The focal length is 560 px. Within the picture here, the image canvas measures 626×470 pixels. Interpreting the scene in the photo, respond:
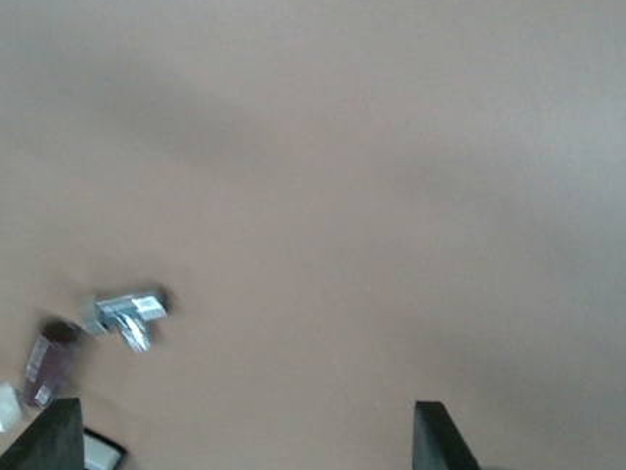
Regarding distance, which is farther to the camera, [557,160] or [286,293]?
[286,293]

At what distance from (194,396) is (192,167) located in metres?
0.17

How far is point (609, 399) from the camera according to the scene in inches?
15.04

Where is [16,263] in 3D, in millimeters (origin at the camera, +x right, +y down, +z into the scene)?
(-215, 21, 396)

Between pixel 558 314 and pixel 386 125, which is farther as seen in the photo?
pixel 558 314

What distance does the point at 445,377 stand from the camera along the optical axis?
15.31 inches

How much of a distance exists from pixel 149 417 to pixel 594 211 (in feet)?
1.11

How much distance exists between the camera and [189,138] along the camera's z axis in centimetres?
35.6

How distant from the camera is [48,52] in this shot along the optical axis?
34.8 centimetres

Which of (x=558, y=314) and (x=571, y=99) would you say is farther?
(x=558, y=314)

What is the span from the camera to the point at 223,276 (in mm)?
382

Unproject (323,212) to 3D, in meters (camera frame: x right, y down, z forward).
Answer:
(0.007, -0.015, 0.362)

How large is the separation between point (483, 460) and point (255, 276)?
0.680ft

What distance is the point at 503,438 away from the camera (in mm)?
399

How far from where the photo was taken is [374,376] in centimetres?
39.4

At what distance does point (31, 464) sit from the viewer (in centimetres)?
11.9

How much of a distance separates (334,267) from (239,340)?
8.7cm

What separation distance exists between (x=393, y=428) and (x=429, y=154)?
19.6 centimetres

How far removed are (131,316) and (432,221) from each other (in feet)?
0.69

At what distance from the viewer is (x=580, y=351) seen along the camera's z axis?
0.37 m

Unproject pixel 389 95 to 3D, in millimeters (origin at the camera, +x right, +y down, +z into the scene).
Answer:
(45, -84, 337)
